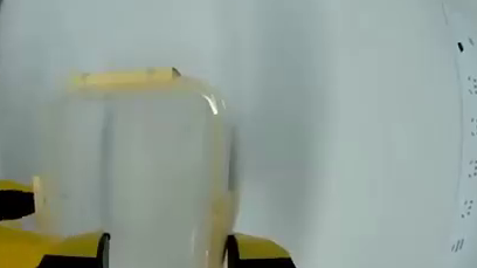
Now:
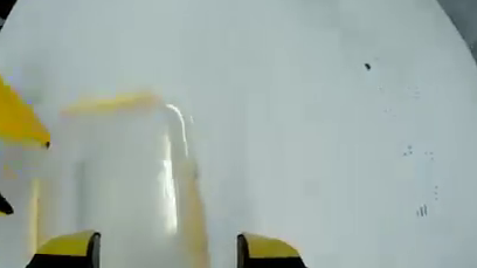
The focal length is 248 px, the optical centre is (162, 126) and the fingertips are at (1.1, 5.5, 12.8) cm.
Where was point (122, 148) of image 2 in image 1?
[145, 129]
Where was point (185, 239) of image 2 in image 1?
[203, 236]
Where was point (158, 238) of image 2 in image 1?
[177, 235]
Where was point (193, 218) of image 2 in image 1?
[213, 216]
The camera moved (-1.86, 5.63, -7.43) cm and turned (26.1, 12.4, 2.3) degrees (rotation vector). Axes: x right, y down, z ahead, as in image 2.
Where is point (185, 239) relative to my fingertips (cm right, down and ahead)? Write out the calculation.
Match in image 1: (203, 236)
Lens distortion: large, but it mostly cancels out here
Corrected for the turn = (203, 236) rotated by (-26.1, -12.4, -2.3) degrees = (163, 416)
Disparity in y = 416 - 239 = 177 px
Pixels from centre = 416 - 126 = 290 px
Depth = (focal length * move down - pixels from centre * move ahead) / disparity = (248 * 5.63 - 290 * (-7.43)) / 177 = (1396.24 - (-2154.7)) / 177 = 3550.94 / 177 = 20.1 cm
Right of the camera ≈ 2.0 cm
Down from the camera ≈ 9.8 cm
From the fingertips = (right, down, depth) - fingertips = (2.0, 9.8, 20.1) - (1.1, 5.5, 12.8) = (0.9, 4.3, 7.3) cm
If I closed now, would that point be between the fingertips? no
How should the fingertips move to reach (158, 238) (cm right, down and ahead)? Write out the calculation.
Match in image 1: (177, 235)
Lens distortion: small
Corrected for the turn = (177, 235) rotated by (-26.1, -12.4, -2.3) degrees = (126, 423)
Disparity in y = 423 - 238 = 185 px
Pixels from centre = 423 - 126 = 297 px
Depth = (focal length * move down - pixels from centre * move ahead) / disparity = (248 * 5.63 - 297 * (-7.43)) / 185 = (1396.24 - (-2206.71)) / 185 = 3602.95 / 185 = 19.5 cm
Right of the camera ≈ -0.3 cm
Down from the camera ≈ 9.4 cm
From the fingertips = (right, down, depth) - fingertips = (-0.3, 9.4, 19.5) - (1.1, 5.5, 12.8) = (-1.4, 3.9, 6.7) cm
If I closed now, would that point be between the fingertips? no
